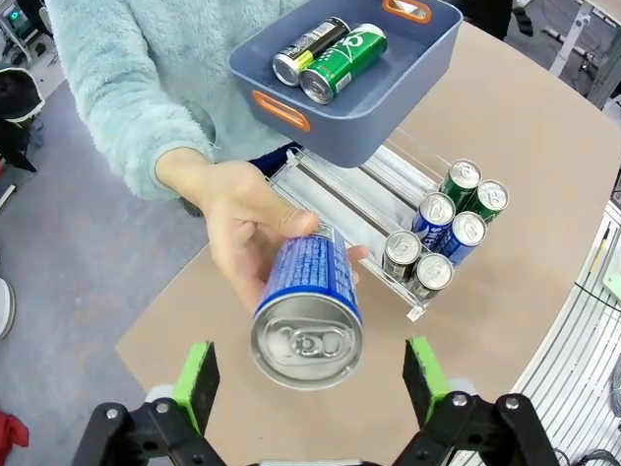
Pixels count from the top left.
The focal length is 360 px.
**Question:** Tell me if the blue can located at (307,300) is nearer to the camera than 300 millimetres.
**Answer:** yes

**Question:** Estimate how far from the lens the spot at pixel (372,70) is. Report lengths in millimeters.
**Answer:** 446

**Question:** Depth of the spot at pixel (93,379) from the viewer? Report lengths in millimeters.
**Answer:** 1436

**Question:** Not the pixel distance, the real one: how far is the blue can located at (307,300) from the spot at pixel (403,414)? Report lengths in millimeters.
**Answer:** 483

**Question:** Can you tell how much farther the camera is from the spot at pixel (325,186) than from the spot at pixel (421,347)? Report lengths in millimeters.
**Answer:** 546

